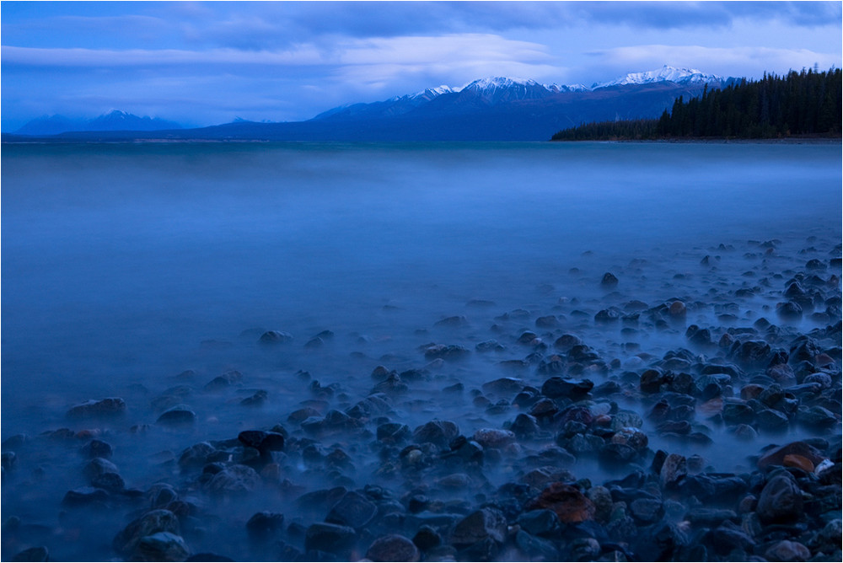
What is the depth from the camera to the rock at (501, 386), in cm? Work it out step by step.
Edges: (482, 386), (525, 386)
Real span across the line of sight ≈ 30.5 cm
Apparent span = 525 - 482 = 43 px
Focal length ≈ 660 px
Depth = focal length · real span / apparent span = 660 · 30.5 / 43 = 468.1 cm
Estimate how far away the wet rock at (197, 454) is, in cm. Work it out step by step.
Edges: (183, 467), (209, 442)
Real span across the line of sight ≈ 20.3 cm
Apparent span = √((209 - 183)² + (467 - 442)²) = 36 px
Depth = focal length · real span / apparent span = 660 · 20.3 / 36 = 372.2 cm
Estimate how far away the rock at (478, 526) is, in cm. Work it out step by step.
Edges: (451, 532), (506, 529)
Real span across the line of sight ≈ 25.5 cm
Apparent span = √((506 - 451)² + (532 - 529)²) = 55 px
Depth = focal length · real span / apparent span = 660 · 25.5 / 55 = 306.0 cm
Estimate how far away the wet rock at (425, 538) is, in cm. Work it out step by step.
Edges: (420, 527), (437, 547)
Real span across the line of sight ≈ 11.9 cm
Apparent span = √((437 - 420)² + (547 - 527)²) = 26 px
Depth = focal length · real span / apparent span = 660 · 11.9 / 26 = 302.1 cm
